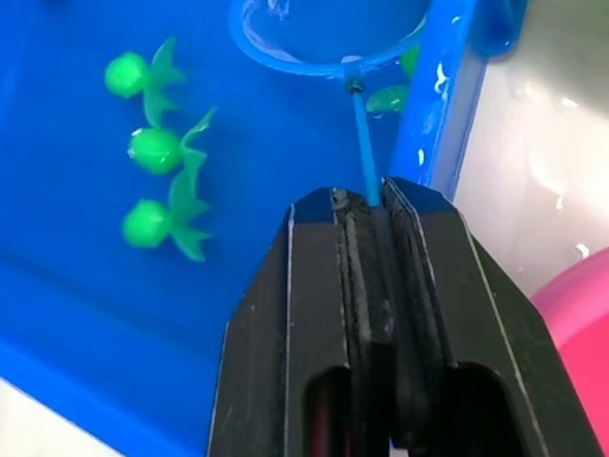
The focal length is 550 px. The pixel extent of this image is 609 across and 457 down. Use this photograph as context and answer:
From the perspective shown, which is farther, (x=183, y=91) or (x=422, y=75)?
(x=183, y=91)

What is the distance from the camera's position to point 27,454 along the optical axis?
265mm

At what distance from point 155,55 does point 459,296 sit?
0.673ft

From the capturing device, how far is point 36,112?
0.270m

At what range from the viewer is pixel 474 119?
0.192m

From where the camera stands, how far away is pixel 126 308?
0.228m

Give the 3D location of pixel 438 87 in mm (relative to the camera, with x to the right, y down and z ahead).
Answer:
(28, -30, 113)

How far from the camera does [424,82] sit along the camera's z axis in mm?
115

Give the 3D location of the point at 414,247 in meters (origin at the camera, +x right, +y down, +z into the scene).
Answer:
(0.014, 0.002, 0.069)

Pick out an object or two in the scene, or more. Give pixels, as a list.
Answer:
- green fish [390, 98]
- net [330, 29]

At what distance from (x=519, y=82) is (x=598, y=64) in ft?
0.086

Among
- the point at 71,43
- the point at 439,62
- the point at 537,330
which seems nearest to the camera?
the point at 537,330

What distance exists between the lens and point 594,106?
0.587 ft

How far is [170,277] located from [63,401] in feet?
0.228

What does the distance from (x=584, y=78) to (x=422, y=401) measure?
161 mm

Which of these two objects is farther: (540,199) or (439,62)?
(540,199)

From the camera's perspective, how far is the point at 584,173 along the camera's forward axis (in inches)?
7.04

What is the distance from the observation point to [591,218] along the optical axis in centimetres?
17.6
